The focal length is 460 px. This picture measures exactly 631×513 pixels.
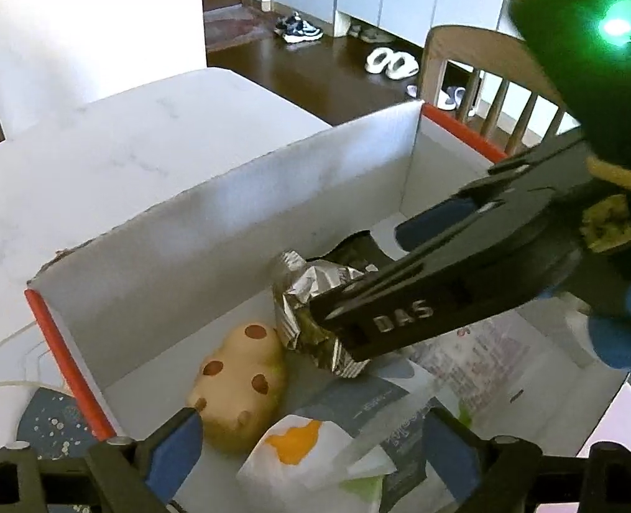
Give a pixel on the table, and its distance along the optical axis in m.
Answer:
(7,212), 0.376 m

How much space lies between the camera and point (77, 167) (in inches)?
16.59

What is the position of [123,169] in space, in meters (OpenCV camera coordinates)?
(-0.184, -0.087, 0.420)

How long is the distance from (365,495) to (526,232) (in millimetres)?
126

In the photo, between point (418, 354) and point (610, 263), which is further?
point (418, 354)

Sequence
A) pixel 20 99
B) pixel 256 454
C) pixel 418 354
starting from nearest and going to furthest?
1. pixel 256 454
2. pixel 418 354
3. pixel 20 99

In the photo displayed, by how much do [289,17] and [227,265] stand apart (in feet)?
8.54

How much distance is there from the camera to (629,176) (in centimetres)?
9.6

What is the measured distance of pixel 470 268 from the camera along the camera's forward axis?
124mm

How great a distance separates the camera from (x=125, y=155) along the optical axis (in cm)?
43.5

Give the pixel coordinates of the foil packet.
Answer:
(313, 308)

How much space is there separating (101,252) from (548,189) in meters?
0.19

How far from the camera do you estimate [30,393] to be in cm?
26.2

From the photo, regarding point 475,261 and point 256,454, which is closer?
point 475,261

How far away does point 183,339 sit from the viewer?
0.963ft

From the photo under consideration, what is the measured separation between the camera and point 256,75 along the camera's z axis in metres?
2.15

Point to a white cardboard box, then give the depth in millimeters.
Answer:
[256,203], 268 millimeters

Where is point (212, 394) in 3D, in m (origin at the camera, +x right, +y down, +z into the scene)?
(-0.052, 0.068, 0.221)

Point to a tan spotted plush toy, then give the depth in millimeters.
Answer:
(240, 381), 229 millimeters

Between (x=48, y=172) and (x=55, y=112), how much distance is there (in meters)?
0.81

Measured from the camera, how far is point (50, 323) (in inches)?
7.11
